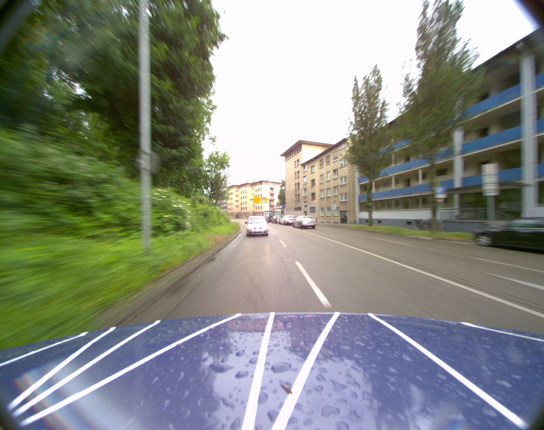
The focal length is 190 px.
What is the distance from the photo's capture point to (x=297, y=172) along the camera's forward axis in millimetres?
46196

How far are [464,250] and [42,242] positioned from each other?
15.1 meters

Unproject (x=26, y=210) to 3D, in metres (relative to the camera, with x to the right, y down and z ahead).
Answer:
(-6.33, -0.17, 4.90)

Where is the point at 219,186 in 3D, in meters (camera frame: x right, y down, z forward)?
(-11.67, -6.58, 41.54)

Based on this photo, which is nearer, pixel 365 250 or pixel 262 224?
pixel 365 250

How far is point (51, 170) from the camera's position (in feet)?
17.1

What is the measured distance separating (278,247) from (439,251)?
7152 millimetres

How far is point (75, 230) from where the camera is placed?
5597 millimetres

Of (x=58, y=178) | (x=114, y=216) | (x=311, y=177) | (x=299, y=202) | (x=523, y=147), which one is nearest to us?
(x=58, y=178)

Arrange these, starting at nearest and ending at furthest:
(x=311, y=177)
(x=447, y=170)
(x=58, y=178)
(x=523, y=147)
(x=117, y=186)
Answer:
1. (x=58, y=178)
2. (x=117, y=186)
3. (x=523, y=147)
4. (x=447, y=170)
5. (x=311, y=177)

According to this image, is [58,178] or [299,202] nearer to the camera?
[58,178]

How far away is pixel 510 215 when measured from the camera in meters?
13.9

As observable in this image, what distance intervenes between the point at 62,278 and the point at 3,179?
4429mm

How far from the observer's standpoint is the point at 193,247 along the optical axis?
24.7 feet

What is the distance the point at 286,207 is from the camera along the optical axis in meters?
52.8

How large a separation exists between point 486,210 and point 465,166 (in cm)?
590

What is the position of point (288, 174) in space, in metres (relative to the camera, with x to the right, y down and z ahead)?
(4.05, -11.48, 51.58)

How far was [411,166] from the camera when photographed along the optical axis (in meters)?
19.7

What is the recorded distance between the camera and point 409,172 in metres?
20.5

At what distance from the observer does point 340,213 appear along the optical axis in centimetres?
3096

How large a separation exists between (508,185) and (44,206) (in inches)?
844

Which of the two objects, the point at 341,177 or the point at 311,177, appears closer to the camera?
the point at 341,177

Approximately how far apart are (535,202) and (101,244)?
25178mm
